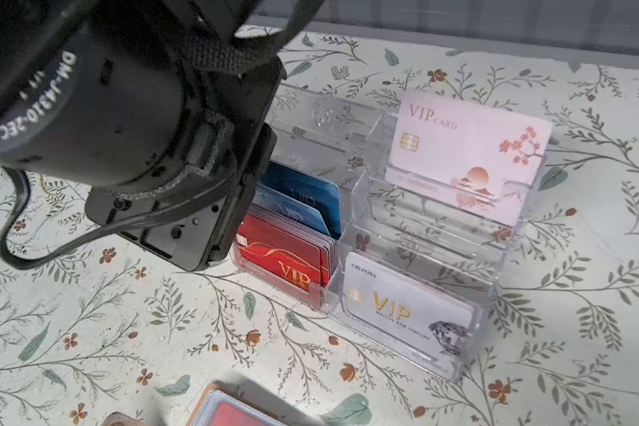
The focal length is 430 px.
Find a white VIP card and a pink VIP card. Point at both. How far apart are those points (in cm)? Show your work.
White VIP card: at (416, 313), depth ≈ 27.0 cm
Pink VIP card: at (467, 146), depth ≈ 25.0 cm
Difference across the image ≈ 9.7 cm
Depth difference = 27.0 - 25.0 = 2.0 cm
Straight-line distance = √(difference across the image² + depth difference²) = √(9.7² + 2.0²) = 9.9 cm
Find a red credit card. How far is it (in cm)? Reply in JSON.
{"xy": [276, 247], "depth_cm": 31.7}
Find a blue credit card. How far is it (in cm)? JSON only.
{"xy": [314, 191], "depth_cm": 29.3}
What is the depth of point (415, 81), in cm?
42.9
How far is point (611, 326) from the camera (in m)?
0.275
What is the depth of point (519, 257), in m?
0.312
